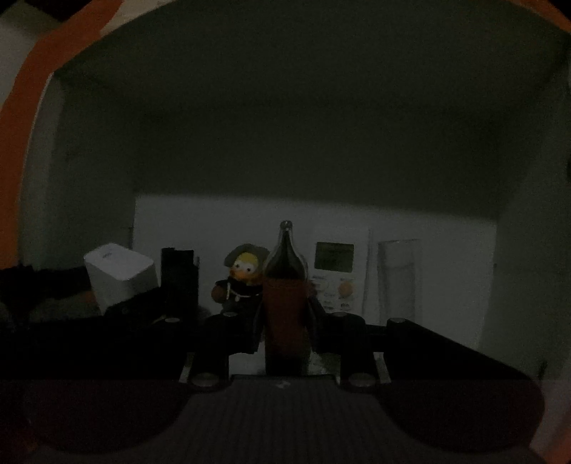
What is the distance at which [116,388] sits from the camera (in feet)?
0.149

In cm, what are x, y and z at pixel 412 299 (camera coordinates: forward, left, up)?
(17.9, -9.1, -4.1)

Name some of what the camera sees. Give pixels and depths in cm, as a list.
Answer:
- red label (286, 292): 12.5 cm

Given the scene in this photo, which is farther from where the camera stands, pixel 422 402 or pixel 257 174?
pixel 257 174

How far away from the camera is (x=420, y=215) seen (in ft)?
0.587

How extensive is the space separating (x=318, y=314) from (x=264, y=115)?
0.172 m

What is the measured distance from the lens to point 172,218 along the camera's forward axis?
8.83 inches

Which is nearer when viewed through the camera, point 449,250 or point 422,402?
point 422,402

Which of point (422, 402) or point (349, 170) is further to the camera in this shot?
point (349, 170)

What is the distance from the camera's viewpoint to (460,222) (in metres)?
0.172

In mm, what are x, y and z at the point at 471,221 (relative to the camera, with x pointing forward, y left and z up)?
(169, -140, 17)

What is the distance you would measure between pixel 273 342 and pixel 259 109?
0.186 metres

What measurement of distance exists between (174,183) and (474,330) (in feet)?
0.952

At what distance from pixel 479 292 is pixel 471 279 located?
14 mm

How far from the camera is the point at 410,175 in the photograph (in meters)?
0.180

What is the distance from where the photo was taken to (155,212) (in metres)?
0.229

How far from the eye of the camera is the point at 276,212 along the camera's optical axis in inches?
7.99

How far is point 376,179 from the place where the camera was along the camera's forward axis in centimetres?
18.6
